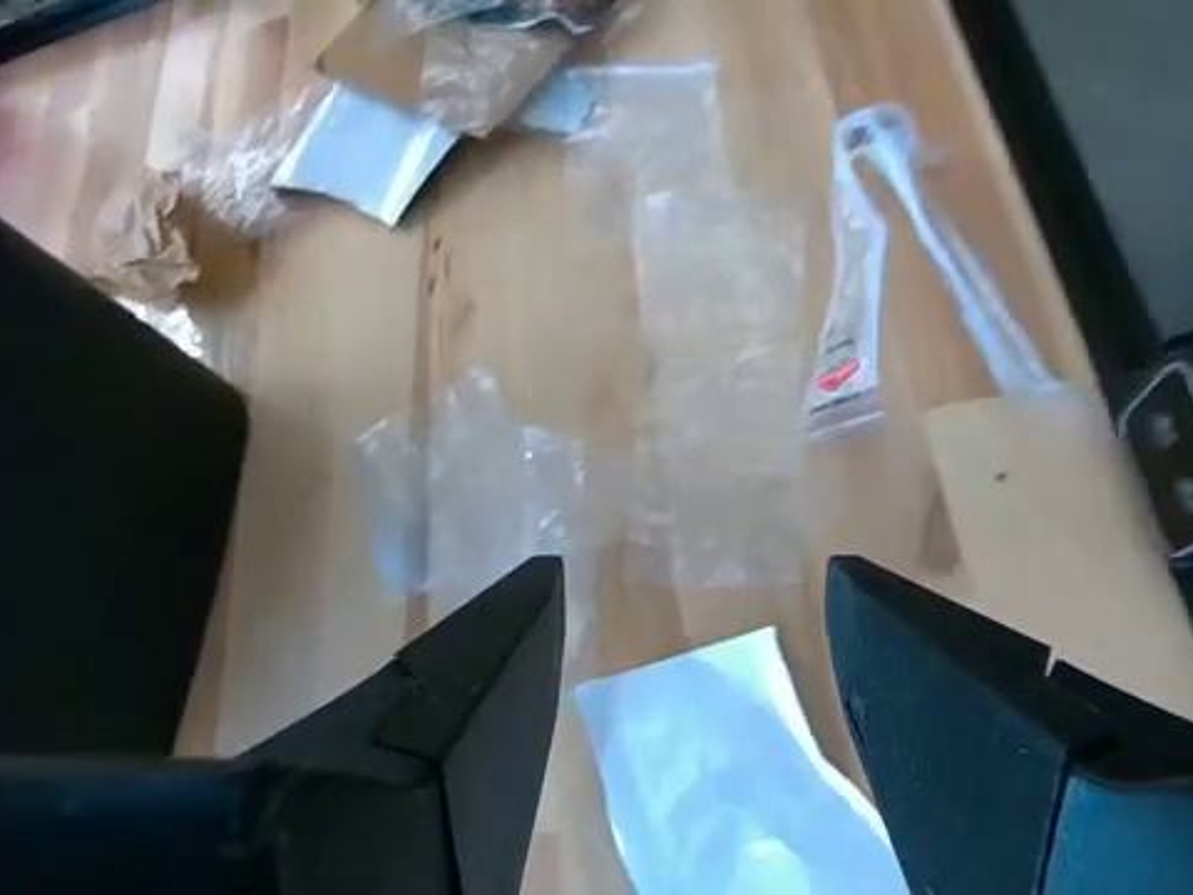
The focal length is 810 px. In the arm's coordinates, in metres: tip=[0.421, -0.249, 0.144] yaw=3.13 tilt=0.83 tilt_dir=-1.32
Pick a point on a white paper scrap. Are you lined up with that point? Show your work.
White paper scrap: at (724, 749)
Where the gripper would land, going straight down: (793, 723)
Gap right in the picture ≈ -0.021 m
Gap up in the picture ≈ -0.007 m
Picture right, in the arm's axes = (cos(yaw), sin(yaw)) = (cos(3.13), sin(3.13)) = (-1.000, 0.012)
Picture up, in the arm's axes = (-sin(yaw), cos(yaw)) = (-0.012, -1.000)
Move = gap right * picture right + gap up * picture up = -0.021 * (-1.000, 0.012) + (-0.007) * (-0.012, -1.000) = (0.021, 0.007) m
New position = tip + move = (0.421, -0.249) + (0.021, 0.007) = (0.442, -0.242) m
Length of the move = sqrt(0.021^2 + 0.007^2) = 0.022 m
Lined up (within 0.02 m)? 0.022 >= 0.02, so no
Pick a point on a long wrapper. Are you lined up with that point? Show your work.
Long wrapper: at (861, 326)
Where the gripper would land, going straight down: (793, 723)
Gap right in the picture ≈ 0.037 m
Gap up in the picture ≈ 0.129 m
Picture right, in the arm's axes = (cos(yaw), sin(yaw)) = (cos(3.13), sin(3.13)) = (-1.000, 0.012)
Picture up, in the arm's axes = (-sin(yaw), cos(yaw)) = (-0.012, -1.000)
Move = gap right * picture right + gap up * picture up = 0.037 * (-1.000, 0.012) + 0.129 * (-0.012, -1.000) = (-0.039, -0.129) m
New position = tip + move = (0.421, -0.249) + (-0.039, -0.129) = (0.382, -0.378) m
Length of the move = sqrt((-0.039)^2 + (-0.129)^2) = 0.135 m
Lined up (within 0.02 m)? 0.135 >= 0.02, so no
